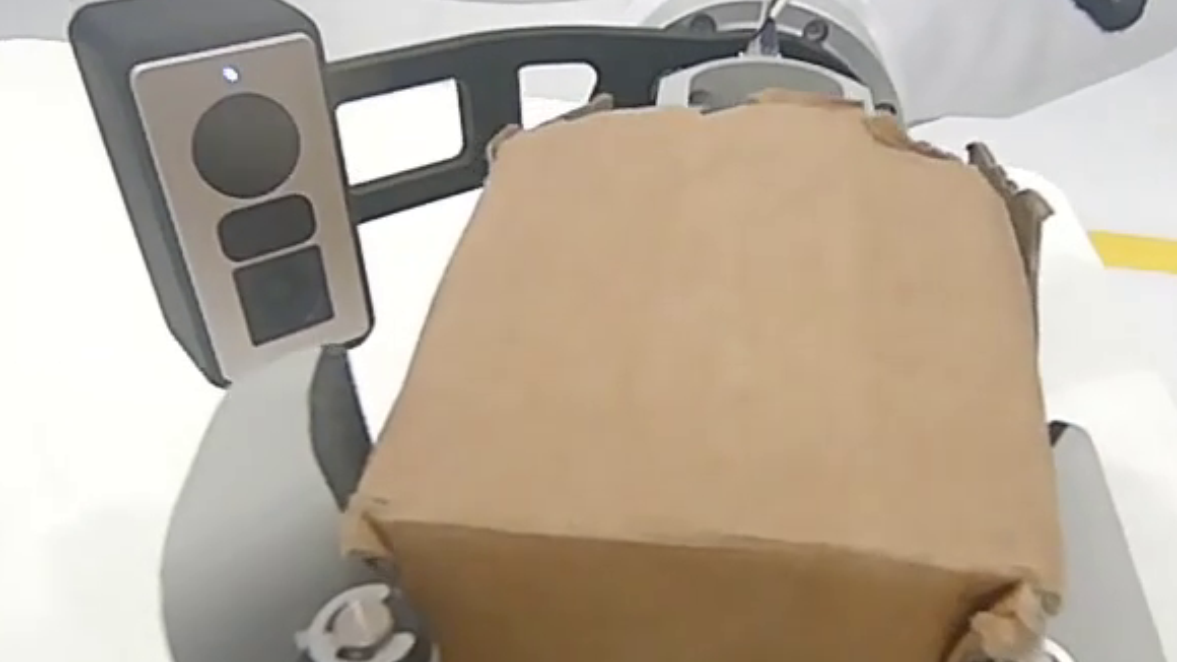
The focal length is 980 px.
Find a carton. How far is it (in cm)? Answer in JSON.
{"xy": [707, 484], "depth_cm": 9.4}
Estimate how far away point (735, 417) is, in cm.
10.0
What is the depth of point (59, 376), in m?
0.35
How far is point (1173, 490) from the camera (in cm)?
39.5
